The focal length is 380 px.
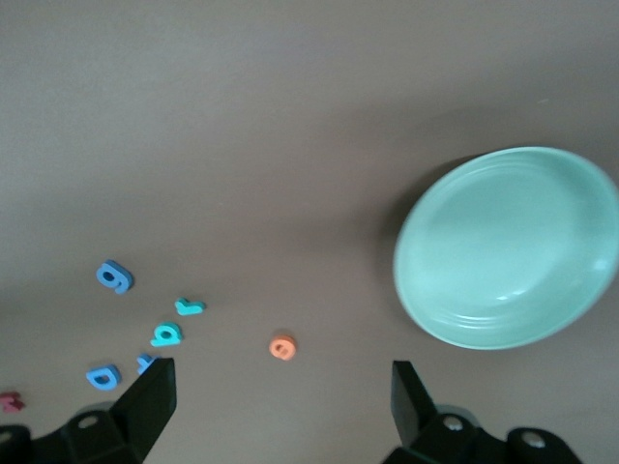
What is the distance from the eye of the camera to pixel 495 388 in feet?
1.381

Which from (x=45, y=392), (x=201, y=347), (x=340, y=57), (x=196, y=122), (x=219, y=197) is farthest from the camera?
(x=45, y=392)

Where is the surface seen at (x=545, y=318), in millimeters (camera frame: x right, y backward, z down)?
(229, -362, 83)

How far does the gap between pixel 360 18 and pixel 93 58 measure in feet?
0.705

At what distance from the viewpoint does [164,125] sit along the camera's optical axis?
1.040ft

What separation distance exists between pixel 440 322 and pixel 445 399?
125 mm

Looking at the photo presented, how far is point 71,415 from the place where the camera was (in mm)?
453

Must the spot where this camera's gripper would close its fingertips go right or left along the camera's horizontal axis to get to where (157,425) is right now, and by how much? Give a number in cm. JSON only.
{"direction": "left", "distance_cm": 4.4}

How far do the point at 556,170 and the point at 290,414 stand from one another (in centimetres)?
37.9

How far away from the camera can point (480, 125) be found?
12.23 inches

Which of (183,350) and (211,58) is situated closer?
(211,58)

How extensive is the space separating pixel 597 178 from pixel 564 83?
0.081 meters

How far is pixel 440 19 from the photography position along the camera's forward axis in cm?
28.2

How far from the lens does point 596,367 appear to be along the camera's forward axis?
1.333 feet

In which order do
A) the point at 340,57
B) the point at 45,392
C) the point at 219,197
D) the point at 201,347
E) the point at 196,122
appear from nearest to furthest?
the point at 340,57 → the point at 196,122 → the point at 219,197 → the point at 201,347 → the point at 45,392

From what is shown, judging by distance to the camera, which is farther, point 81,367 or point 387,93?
point 81,367

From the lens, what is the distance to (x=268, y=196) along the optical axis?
34.0cm

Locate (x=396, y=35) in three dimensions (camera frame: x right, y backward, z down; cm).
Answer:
(6.5, -28.7, -15.3)

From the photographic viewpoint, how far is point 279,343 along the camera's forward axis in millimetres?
396

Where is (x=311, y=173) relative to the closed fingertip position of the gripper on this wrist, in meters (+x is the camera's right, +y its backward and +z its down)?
(0.011, -0.167, -0.113)

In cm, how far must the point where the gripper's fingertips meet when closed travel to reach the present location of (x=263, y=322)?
23.6

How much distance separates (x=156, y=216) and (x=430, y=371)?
332 mm

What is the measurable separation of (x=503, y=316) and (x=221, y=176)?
0.306m

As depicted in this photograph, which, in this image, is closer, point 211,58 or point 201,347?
point 211,58

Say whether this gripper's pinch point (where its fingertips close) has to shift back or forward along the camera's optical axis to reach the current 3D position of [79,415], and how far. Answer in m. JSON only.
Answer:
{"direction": "back", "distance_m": 0.057}

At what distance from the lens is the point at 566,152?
29.1cm

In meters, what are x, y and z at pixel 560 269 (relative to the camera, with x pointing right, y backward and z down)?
(0.237, -0.353, 0.034)
